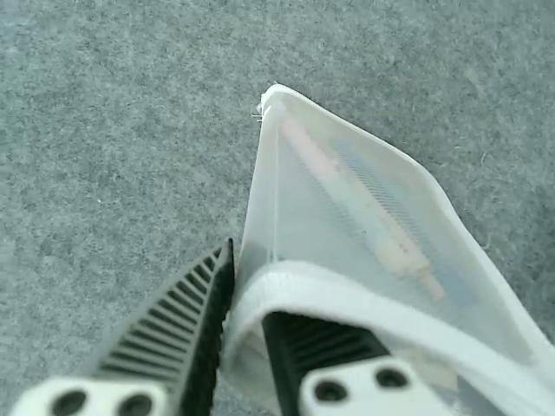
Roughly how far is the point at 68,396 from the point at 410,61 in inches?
11.40

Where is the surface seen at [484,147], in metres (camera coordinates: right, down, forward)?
(0.151, -0.046, 0.288)

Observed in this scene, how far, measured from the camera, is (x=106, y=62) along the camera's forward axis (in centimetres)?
25.3

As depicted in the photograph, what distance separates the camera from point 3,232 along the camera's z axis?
239mm

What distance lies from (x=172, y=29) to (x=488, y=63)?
0.230 metres

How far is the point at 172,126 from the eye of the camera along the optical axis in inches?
10.11

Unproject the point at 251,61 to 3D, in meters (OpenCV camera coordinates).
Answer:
(-0.018, -0.101, 0.267)

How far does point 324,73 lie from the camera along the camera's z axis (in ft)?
0.900

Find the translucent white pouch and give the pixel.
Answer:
(287, 233)

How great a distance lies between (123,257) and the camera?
248 mm

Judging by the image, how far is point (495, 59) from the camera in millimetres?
294

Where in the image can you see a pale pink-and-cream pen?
[363, 203]

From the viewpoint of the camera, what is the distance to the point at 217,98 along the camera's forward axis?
0.262 meters

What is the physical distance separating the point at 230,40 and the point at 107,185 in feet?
0.415

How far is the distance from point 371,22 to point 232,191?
158 millimetres

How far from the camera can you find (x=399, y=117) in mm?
279
